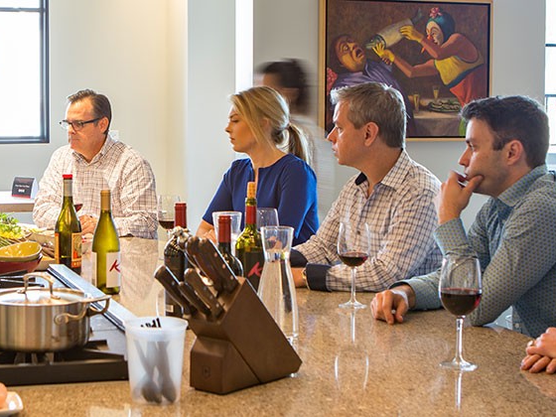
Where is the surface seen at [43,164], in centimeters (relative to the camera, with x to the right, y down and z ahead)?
(-176, -33, 753)

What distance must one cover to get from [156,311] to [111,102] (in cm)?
578

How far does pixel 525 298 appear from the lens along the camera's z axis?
2281 mm

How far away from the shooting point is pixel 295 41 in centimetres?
558

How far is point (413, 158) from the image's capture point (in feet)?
19.1

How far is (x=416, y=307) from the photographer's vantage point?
2.29m

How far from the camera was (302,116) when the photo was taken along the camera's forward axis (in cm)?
500

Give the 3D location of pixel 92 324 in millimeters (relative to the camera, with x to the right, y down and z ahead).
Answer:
(-344, 216, 1879)

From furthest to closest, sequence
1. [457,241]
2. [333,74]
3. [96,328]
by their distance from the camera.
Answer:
[333,74] > [457,241] > [96,328]

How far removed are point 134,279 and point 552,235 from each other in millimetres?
1077

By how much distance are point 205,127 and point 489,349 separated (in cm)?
527

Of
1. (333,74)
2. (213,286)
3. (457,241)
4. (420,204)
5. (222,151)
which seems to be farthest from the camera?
(222,151)

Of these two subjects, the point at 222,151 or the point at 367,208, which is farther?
the point at 222,151

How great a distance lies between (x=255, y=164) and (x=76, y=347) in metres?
2.30

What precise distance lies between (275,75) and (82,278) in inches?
105

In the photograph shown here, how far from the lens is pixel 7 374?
5.01 feet

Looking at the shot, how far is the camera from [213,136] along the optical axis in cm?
713

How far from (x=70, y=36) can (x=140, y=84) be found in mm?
641

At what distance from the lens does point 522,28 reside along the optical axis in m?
5.97

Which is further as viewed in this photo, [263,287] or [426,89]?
[426,89]

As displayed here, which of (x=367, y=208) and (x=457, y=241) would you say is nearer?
(x=457, y=241)

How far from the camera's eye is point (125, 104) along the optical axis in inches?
303

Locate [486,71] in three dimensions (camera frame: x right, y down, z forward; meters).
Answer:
(1.16, -0.77, 5.94)
